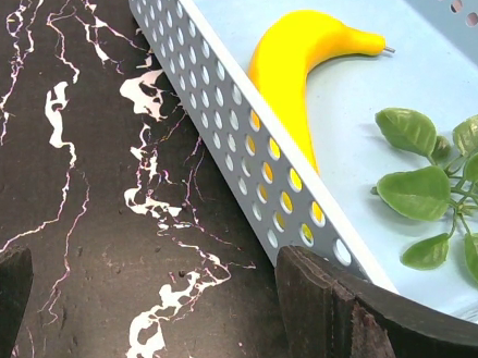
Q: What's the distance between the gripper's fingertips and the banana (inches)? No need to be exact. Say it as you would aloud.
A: seven inches
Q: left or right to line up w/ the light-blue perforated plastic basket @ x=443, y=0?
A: right
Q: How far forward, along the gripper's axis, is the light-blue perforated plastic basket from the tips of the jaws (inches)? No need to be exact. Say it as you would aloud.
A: eight inches
